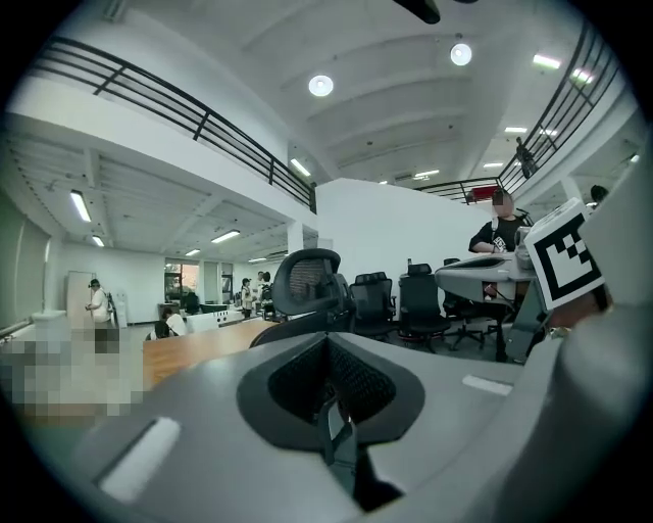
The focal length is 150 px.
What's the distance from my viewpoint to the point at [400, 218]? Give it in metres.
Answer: 2.83m
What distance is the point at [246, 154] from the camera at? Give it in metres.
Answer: 2.04m
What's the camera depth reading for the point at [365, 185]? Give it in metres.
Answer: 3.22m
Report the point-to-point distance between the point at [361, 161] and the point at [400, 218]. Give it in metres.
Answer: 4.36m
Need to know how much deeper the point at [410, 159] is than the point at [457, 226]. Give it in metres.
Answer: 3.08m
